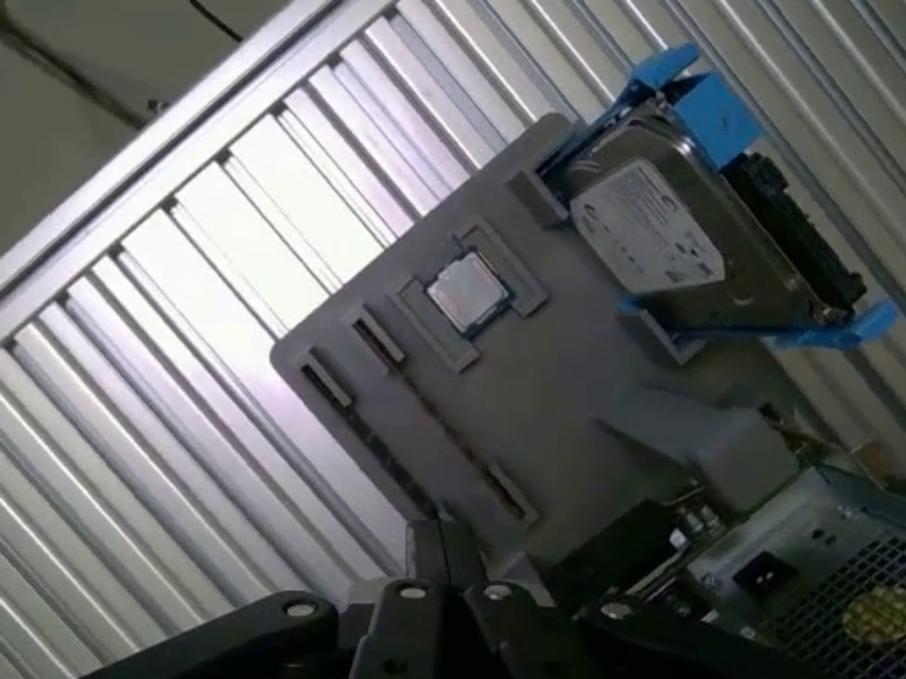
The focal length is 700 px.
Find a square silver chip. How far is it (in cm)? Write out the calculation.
Position in the image: (467, 290)
Opposite edges: (447, 266), (488, 318)
Span in pixels = √((488 − 447)² + (318 − 266)²) = 66 px
Actual span ≈ 3.5 cm
Depth = focal length × actual span ÷ span in pixels = 700 × 3.5 ÷ 66 = 37.1 cm
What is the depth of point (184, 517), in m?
0.390
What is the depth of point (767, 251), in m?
0.231
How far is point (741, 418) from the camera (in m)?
0.246
